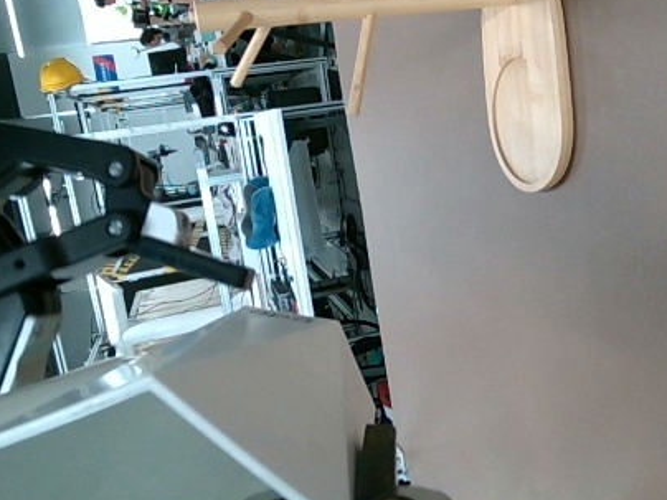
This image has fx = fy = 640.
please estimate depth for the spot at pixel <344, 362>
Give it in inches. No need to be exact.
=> 7 in
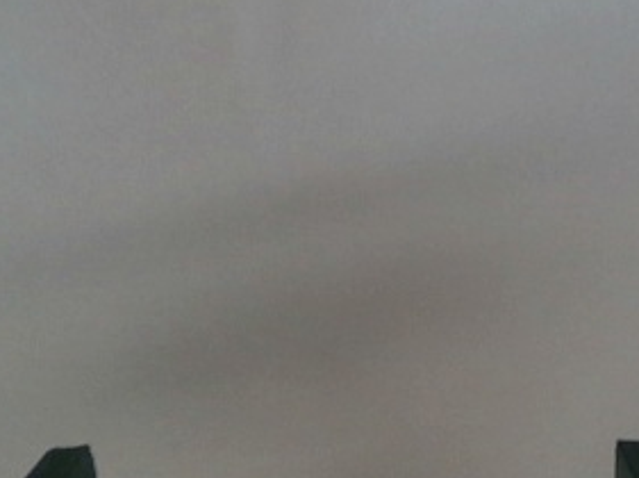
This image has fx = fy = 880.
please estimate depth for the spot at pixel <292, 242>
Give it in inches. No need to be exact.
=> 26 in
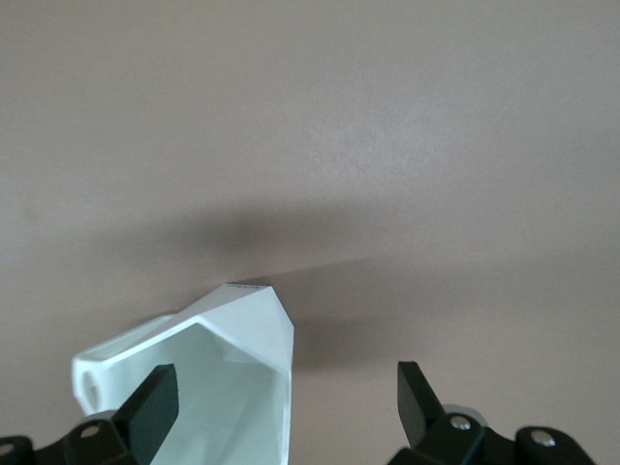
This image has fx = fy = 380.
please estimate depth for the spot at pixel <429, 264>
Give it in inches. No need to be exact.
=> 10 in
